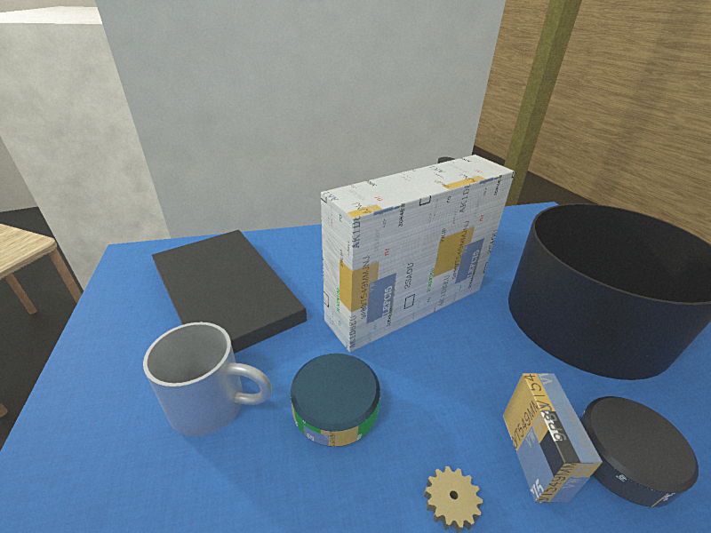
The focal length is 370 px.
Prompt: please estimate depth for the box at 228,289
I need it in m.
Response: The depth of the box at 228,289 is 0.475 metres.

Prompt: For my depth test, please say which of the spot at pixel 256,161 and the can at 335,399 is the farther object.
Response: Between the spot at pixel 256,161 and the can at 335,399, the greater distance from the camera belongs to the spot at pixel 256,161.

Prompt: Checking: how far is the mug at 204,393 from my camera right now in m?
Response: The z-distance from the camera to the mug at 204,393 is 0.313 metres.

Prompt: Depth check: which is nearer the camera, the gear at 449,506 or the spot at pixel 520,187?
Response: Measured from the camera, the closer of the gear at 449,506 and the spot at pixel 520,187 is the gear at 449,506.

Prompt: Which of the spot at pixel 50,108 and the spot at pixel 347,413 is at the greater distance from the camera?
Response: In this photo, of the spot at pixel 50,108 and the spot at pixel 347,413, the more distant one is the spot at pixel 50,108.

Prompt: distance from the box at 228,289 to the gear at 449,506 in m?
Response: Measured point to point, the box at 228,289 and the gear at 449,506 are 0.339 metres apart.

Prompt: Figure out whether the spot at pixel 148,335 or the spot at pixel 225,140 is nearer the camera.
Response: Depth-wise, of the spot at pixel 225,140 and the spot at pixel 148,335, the nearer is the spot at pixel 148,335.

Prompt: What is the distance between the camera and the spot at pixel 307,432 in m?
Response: The spot at pixel 307,432 sits 0.334 metres from the camera.

